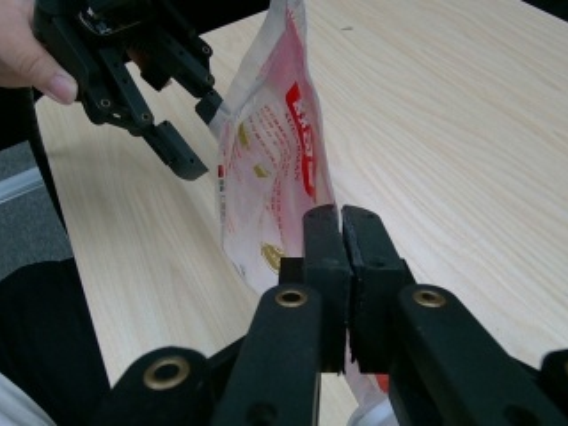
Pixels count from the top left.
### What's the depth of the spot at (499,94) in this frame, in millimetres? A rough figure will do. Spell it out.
three hundred eighty-six millimetres

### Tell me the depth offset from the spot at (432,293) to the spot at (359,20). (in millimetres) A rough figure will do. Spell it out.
four hundred twenty-two millimetres

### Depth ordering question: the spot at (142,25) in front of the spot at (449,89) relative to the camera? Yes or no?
yes

